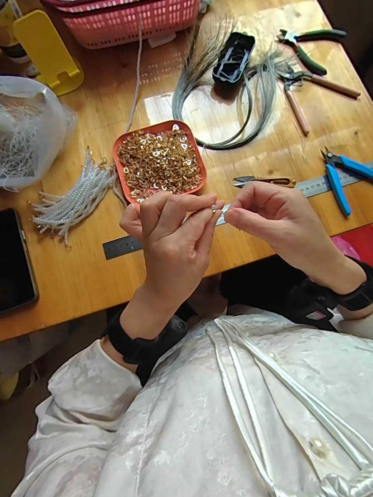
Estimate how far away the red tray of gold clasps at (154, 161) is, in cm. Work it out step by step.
Opposite edges: (118, 174), (199, 152)
True size parallel to the image plane ≈ 14.7 cm
Size in the image = sqrt((199 - 118)^2 + (174 - 152)^2) = 84 px
Focal length ≈ 250 px
Depth = focal length * true size / size in the image = 250 * 14.7 / 84 = 43.8 cm
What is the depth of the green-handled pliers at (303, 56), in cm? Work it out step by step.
Opposite edges: (277, 35), (346, 35)
True size parallel to the image plane ≈ 13.4 cm
Size in the image = 346 - 277 = 69 px
Depth = focal length * true size / size in the image = 250 * 13.4 / 69 = 48.6 cm
